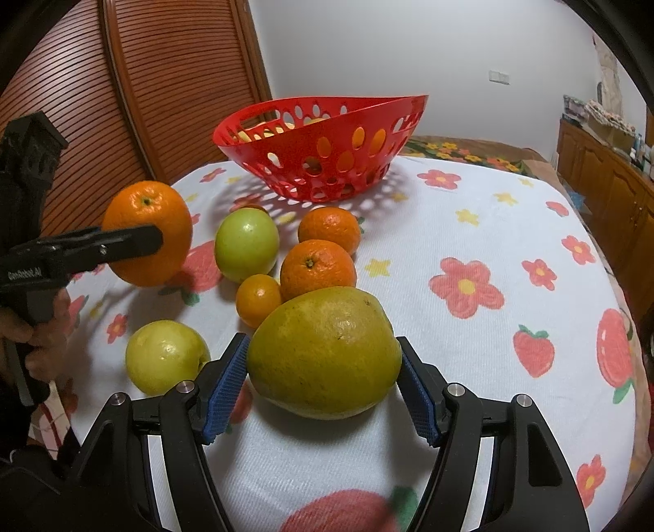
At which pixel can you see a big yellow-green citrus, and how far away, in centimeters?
(325, 352), 8.1 centimeters

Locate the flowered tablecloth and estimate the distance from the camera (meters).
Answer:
[491,229], 0.189 meters

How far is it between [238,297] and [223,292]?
47 millimetres

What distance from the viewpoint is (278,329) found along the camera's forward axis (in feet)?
0.298

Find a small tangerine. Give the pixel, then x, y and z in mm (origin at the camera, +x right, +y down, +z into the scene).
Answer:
(258, 301), at (-36, 18, 143)

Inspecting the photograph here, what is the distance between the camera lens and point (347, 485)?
0.277 ft

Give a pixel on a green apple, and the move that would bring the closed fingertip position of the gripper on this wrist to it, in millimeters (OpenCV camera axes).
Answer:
(246, 244), offset (-51, -55, 33)

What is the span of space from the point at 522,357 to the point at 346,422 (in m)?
0.109

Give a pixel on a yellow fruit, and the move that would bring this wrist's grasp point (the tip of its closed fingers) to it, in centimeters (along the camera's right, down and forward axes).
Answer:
(166, 356), offset (-8.0, 0.7, -2.3)

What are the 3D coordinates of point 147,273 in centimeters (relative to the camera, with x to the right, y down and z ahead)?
(-11.8, 0.2, 14.1)

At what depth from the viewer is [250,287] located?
149 millimetres

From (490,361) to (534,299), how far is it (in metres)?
0.067

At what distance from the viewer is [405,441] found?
95 millimetres

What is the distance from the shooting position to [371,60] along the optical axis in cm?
140.3

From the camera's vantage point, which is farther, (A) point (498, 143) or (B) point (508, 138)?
(B) point (508, 138)

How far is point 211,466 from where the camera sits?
0.095 m

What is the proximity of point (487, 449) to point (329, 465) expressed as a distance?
0.079 meters

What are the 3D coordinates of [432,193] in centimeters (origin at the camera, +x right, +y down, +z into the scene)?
(12.0, -8.4, 24.4)

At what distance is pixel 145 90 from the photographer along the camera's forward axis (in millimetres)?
534

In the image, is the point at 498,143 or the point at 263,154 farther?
the point at 498,143

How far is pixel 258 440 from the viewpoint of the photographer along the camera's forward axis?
0.350ft

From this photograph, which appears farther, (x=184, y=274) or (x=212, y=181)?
(x=212, y=181)
